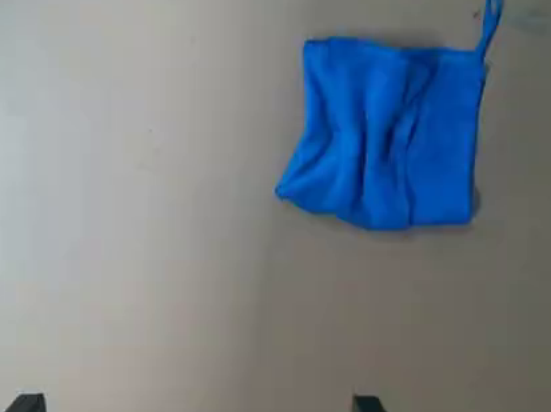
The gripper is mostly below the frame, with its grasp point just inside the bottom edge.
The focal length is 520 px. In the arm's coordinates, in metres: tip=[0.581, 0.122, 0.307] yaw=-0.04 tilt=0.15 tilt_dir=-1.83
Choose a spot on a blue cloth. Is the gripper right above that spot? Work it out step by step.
Blue cloth: pixel (384, 154)
Going straight down, the gripper lands at: (233, 191)
Gap right in the image ~ 0.123 m
Gap up in the image ~ 0.034 m
Image right, in the arm's axes = (cos(yaw), sin(yaw)) = (cos(-0.04), sin(-0.04)) = (0.999, -0.040)
Image up, in the arm's axes = (-sin(yaw), cos(yaw)) = (0.040, 0.999)
Move = gap right * image right + gap up * image up = 0.123 * (0.999, -0.040) + 0.034 * (0.040, 0.999) = (0.124, 0.029) m
Target = tip + move = (0.581, 0.122) + (0.124, 0.029) = (0.705, 0.151) m
Length of the move = sqrt(0.124**2 + 0.029**2) = 0.127 m
Lined up (within 0.02 m)? 0.127 >= 0.02, so no
